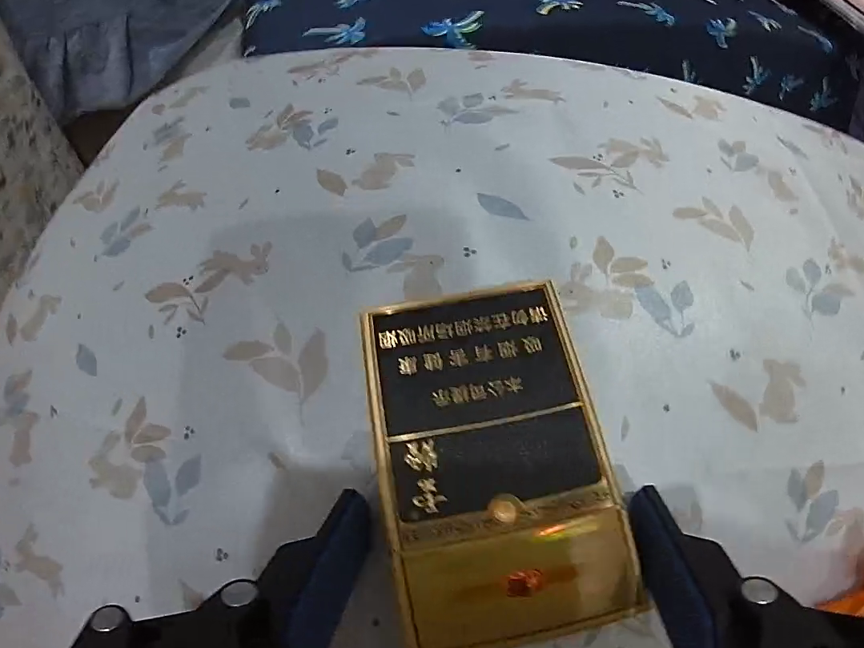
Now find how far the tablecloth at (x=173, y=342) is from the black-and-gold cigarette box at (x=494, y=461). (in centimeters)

Around 11.4 centimeters.

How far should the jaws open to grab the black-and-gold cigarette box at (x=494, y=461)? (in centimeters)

Around 5.5 centimeters.

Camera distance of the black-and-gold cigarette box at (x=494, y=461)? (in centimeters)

Around 11.4 centimeters.

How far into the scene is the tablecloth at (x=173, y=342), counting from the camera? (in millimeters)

Around 139 millimeters.

